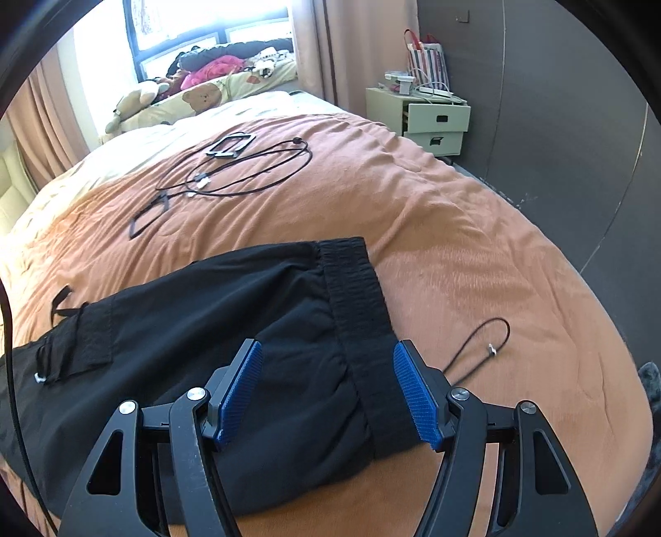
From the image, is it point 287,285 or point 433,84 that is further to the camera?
point 433,84

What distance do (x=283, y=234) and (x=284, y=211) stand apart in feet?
0.107

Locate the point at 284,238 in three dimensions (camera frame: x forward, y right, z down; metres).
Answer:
(0.284, -0.047, -0.045)

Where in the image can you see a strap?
(61, 299)

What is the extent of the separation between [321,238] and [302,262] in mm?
50

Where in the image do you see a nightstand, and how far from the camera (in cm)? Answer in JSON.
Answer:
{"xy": [433, 120], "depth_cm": 111.5}

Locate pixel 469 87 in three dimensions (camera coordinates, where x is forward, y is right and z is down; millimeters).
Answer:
(1050, 816, -1104)

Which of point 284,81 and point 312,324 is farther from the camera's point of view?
point 284,81

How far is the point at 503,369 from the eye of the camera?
180mm

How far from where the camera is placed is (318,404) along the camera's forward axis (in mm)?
162

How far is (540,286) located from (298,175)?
337 mm

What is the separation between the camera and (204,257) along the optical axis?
281 mm

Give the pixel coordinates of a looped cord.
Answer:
(483,343)

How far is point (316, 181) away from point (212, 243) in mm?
152

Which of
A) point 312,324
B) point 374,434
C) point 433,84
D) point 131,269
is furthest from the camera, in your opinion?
point 433,84

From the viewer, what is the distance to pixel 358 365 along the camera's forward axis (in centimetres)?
17.6

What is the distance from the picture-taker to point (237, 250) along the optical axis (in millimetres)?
264

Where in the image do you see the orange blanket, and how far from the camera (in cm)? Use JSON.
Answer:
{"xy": [433, 231], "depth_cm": 28.3}

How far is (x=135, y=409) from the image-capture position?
5.9 centimetres

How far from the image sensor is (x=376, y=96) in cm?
108.3

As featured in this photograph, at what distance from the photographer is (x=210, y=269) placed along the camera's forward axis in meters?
0.246
